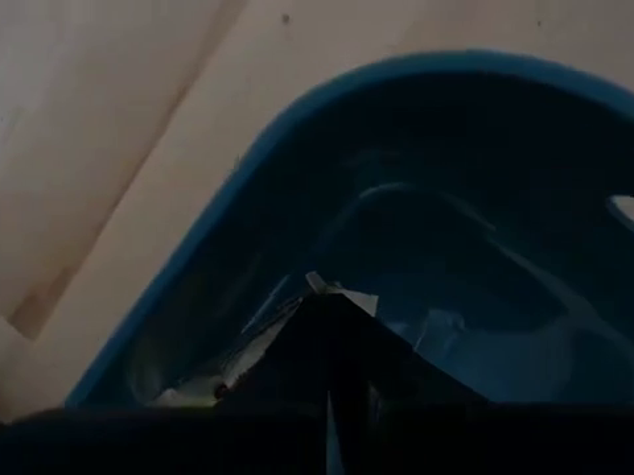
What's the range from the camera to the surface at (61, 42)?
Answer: 5.5 in
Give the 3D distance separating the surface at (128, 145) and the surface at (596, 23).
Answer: 5.7 in
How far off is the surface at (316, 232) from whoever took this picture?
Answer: 5.4 in
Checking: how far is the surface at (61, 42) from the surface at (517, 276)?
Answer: 6.6 in
